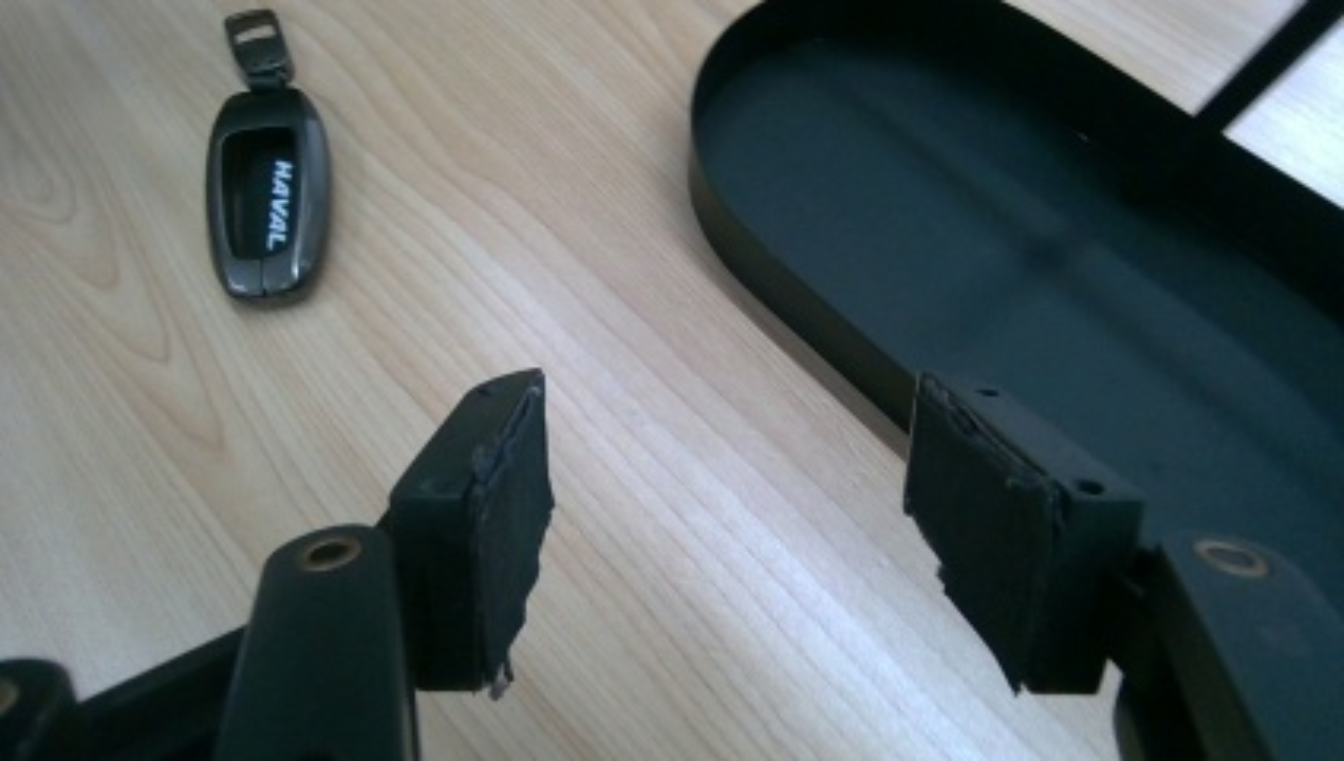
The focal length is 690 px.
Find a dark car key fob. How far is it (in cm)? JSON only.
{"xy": [267, 169], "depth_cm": 24.6}
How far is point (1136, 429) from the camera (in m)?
0.228
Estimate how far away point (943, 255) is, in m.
0.254
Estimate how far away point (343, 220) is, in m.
0.254
